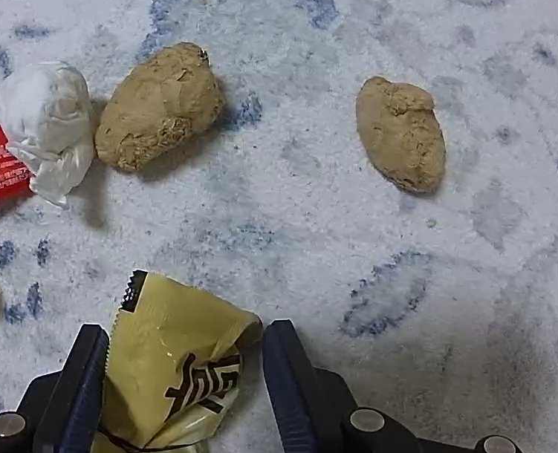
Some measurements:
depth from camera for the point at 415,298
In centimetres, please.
12.6

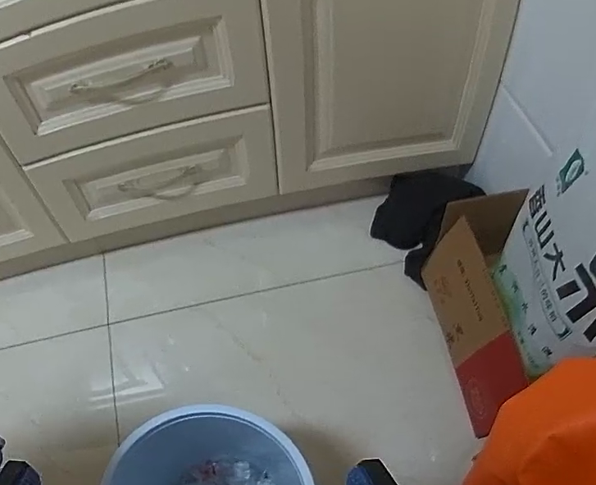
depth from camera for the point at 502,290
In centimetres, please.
68.7

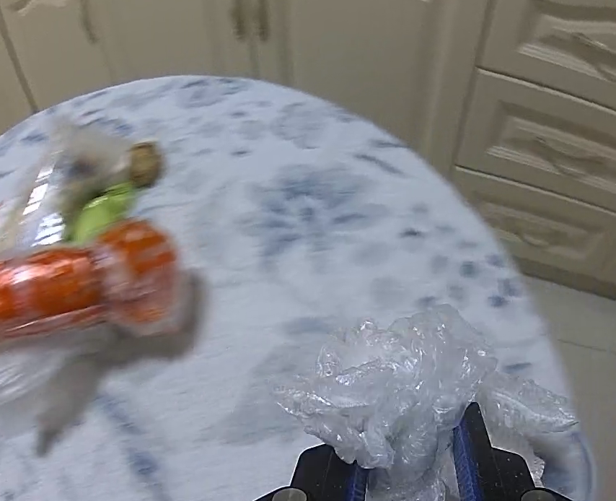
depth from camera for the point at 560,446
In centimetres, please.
16.1

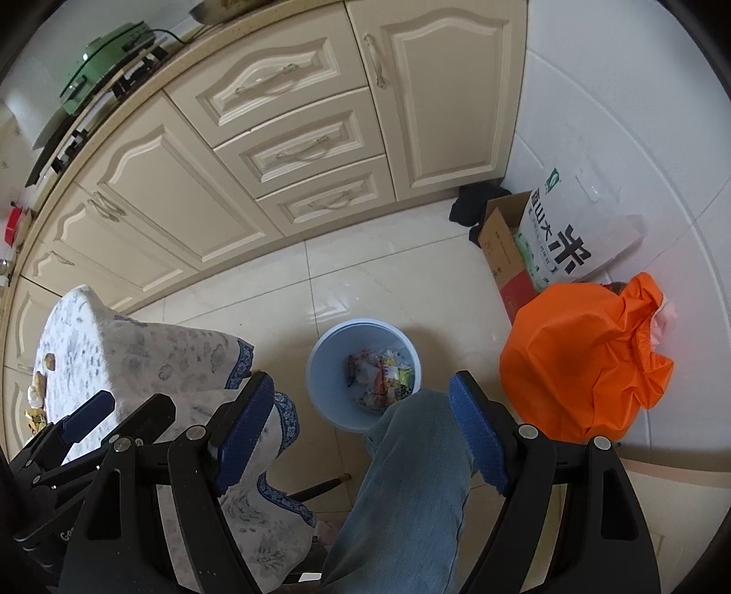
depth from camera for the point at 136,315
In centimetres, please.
115.2

